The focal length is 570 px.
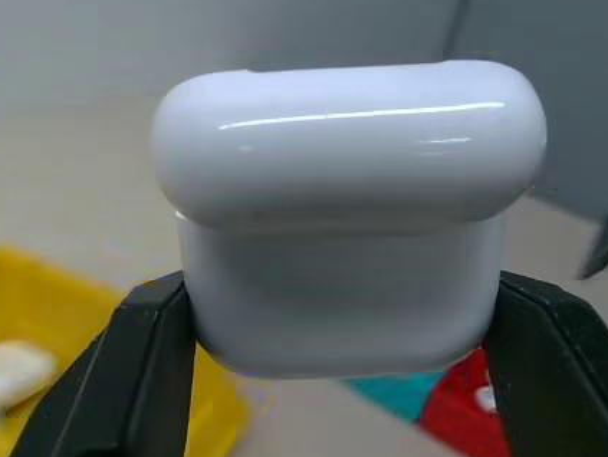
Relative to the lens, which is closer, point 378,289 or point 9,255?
point 378,289

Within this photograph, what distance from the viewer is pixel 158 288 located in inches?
3.44

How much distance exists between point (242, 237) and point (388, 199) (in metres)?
0.021

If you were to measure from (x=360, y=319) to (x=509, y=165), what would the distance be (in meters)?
0.031

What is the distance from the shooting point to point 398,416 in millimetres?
346

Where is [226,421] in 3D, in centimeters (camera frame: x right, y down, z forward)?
(-3.8, 9.5, 27.0)

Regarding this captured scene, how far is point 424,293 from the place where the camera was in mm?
84

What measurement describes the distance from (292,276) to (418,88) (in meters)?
0.031

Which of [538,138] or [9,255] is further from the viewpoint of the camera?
[9,255]

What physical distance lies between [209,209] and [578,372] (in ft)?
0.162

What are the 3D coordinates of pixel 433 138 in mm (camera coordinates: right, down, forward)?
(16, -11, 69)

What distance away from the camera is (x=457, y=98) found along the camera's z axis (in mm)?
71

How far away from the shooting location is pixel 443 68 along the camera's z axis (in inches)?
2.94

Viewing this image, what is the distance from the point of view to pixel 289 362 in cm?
8.9

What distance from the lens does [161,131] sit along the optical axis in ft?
0.237

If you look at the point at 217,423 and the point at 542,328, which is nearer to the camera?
the point at 542,328

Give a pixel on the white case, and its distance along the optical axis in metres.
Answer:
(347,214), 0.072 metres

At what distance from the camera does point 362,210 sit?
7.2 cm
